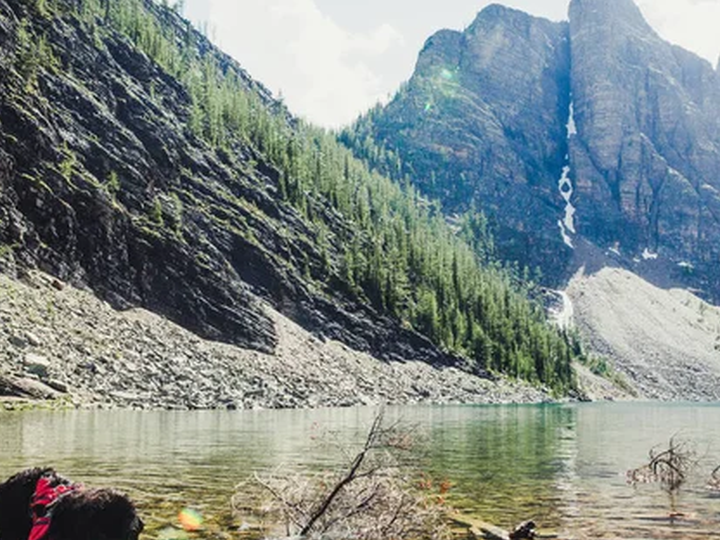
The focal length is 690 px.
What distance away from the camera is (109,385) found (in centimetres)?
5516

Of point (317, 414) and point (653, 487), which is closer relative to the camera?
point (653, 487)

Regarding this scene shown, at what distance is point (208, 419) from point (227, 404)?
17.6 meters

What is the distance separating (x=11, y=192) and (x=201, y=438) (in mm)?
59656

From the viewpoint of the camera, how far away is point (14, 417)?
120 ft

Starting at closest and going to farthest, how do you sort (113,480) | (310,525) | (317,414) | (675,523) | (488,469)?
1. (310,525)
2. (675,523)
3. (113,480)
4. (488,469)
5. (317,414)

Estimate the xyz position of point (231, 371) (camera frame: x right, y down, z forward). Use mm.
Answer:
(-14167, 11109, 74240)

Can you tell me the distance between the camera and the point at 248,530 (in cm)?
1211

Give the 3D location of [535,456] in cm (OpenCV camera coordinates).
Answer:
(730, 777, 2878)

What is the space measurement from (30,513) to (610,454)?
28017 millimetres

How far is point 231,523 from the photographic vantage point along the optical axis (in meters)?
12.6

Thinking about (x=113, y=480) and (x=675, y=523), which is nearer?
(x=675, y=523)

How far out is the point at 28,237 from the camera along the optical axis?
7479 cm

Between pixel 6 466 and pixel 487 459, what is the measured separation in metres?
17.0

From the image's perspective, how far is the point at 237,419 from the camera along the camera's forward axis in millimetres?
46962

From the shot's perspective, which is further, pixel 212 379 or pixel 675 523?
pixel 212 379

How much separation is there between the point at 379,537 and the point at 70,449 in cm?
1646

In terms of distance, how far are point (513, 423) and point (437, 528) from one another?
46108 mm

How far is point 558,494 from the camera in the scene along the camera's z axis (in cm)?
1788

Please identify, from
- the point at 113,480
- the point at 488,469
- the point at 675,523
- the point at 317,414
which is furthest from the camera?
the point at 317,414

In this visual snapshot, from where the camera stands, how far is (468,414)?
69.5 m

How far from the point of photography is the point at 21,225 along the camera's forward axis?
74.5 meters

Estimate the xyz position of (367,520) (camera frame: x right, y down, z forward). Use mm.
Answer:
(130, 4406, 11972)
